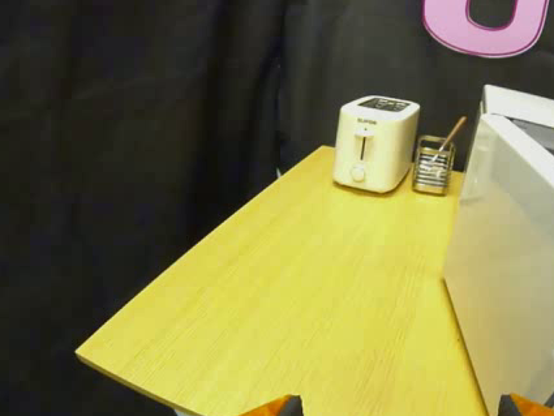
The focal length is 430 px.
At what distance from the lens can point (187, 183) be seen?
76.2 centimetres

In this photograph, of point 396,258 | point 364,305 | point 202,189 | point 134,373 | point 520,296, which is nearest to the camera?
point 520,296

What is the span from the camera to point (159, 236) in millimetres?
734

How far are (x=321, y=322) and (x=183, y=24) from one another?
57.0 cm

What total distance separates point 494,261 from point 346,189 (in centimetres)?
47.0

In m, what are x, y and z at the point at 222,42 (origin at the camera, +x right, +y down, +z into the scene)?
(-0.126, -0.360, 0.756)

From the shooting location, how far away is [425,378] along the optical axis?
1.129ft

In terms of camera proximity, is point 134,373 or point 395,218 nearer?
point 134,373

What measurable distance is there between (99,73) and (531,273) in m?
0.597

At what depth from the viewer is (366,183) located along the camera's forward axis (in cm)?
73.1

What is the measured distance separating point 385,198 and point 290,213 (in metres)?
0.188

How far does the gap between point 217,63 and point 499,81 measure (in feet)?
1.948

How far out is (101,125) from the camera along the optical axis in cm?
57.6

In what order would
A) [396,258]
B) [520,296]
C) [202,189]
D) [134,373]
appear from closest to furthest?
[520,296] → [134,373] → [396,258] → [202,189]

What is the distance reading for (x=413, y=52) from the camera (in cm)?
83.9

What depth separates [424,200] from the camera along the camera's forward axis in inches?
28.86

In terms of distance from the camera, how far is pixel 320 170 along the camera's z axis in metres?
0.864

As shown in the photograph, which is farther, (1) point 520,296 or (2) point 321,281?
(2) point 321,281

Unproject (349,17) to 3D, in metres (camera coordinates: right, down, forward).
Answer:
(0.137, -0.495, 0.856)

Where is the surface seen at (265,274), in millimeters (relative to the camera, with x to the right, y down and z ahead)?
(-17, 92, 514)

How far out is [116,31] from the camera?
53.7cm

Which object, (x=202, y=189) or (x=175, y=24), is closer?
(x=175, y=24)

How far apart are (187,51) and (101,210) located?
32.4 cm
